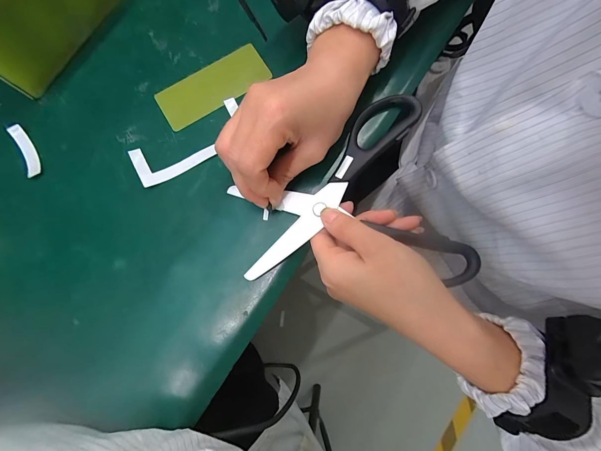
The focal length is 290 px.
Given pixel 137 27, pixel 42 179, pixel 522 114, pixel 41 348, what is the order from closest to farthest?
pixel 522 114, pixel 41 348, pixel 42 179, pixel 137 27

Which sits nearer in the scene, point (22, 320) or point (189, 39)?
point (22, 320)

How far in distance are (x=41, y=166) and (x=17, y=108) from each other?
0.199 ft

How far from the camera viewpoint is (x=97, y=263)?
0.229 meters

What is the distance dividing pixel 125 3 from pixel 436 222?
36.0 centimetres

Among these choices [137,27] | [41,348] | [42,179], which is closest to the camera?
[41,348]

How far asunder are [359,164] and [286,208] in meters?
0.066

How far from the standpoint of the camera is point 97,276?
228 millimetres

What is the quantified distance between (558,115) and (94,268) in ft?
1.079

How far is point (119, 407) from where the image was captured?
20.0 cm

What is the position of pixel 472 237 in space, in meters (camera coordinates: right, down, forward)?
(0.139, 0.009, 0.237)

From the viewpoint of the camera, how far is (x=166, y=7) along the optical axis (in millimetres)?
270

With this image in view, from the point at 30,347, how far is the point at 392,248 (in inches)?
10.59

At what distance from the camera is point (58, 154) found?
9.62 inches

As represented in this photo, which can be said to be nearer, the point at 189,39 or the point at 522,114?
the point at 522,114

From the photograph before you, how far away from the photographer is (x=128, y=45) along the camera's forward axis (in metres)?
0.259

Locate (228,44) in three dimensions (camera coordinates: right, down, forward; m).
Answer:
(-0.064, -0.161, 0.260)

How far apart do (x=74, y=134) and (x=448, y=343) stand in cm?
32.4

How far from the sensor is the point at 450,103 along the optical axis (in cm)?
22.2

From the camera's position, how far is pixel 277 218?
231 millimetres

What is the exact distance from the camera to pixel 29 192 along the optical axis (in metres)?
0.238

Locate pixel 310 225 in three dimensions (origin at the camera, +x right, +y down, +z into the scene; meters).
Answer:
(0.008, 0.000, 0.223)

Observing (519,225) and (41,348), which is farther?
(41,348)
